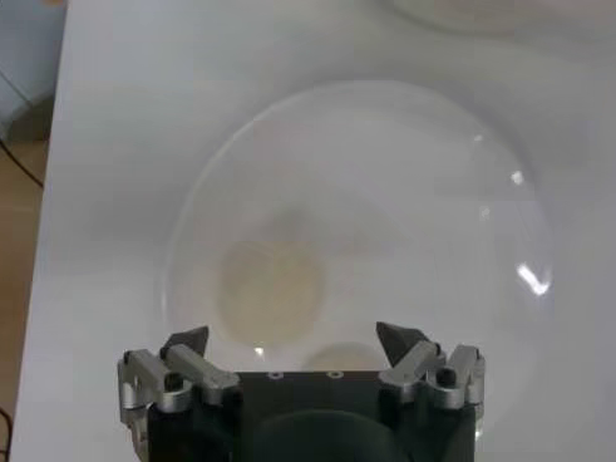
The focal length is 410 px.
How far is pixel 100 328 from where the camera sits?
28.7cm

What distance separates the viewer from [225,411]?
0.476 feet

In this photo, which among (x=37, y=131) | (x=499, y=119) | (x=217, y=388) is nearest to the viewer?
(x=217, y=388)

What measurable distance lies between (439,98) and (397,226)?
4.28 inches

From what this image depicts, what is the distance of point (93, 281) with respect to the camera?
11.17 inches

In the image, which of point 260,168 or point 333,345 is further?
point 333,345

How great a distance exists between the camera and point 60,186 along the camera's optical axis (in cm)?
27.5

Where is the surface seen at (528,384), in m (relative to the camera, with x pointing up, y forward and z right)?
(-0.141, 0.390, 0.202)

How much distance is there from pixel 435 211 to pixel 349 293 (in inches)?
3.82

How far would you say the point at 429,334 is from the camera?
1.161 feet

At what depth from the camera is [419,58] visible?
336 mm

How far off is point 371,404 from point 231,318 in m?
0.179

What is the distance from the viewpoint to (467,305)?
0.359m

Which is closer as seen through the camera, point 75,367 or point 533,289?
point 75,367

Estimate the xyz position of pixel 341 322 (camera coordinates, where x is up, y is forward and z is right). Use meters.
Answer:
(-0.073, 0.333, 0.026)

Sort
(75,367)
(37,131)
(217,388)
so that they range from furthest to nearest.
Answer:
(37,131), (75,367), (217,388)

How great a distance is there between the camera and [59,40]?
715mm

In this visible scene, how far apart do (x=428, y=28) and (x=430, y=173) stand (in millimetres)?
115

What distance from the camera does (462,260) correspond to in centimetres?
35.4

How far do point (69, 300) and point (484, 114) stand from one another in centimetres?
35.6

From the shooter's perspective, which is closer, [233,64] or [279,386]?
[279,386]

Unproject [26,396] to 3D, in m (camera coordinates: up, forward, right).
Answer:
(-0.119, 0.279, -0.203)

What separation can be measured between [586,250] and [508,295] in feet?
0.329
